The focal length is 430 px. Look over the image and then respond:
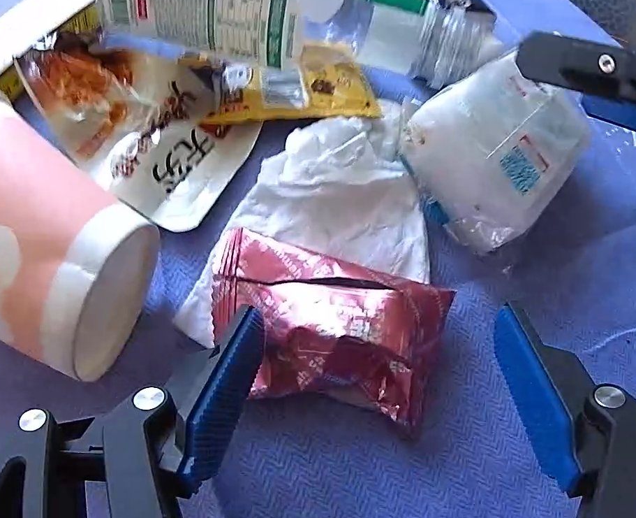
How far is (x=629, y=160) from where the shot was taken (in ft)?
0.729

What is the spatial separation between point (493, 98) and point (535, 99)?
28 mm

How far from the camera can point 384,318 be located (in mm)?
128

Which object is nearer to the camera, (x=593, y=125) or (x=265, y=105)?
(x=265, y=105)

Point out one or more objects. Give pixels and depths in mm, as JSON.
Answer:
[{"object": "crinkled red foil wrapper", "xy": [333, 337], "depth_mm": 124}]

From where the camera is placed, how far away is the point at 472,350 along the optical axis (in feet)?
0.507

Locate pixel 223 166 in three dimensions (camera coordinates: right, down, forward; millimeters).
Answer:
(-40, -38, 175)

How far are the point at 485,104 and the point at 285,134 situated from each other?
8.9 cm

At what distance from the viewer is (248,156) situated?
182 millimetres

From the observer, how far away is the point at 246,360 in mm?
108

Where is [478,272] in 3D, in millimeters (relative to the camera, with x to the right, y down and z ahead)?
(66, 6, 171)

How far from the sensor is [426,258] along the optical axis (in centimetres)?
16.0

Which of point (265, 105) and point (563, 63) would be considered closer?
point (563, 63)

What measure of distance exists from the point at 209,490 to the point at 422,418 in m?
0.076

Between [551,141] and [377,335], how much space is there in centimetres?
11.8

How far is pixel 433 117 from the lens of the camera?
0.479 ft

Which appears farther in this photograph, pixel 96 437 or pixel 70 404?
pixel 70 404

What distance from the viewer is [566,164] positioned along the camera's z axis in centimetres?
16.4
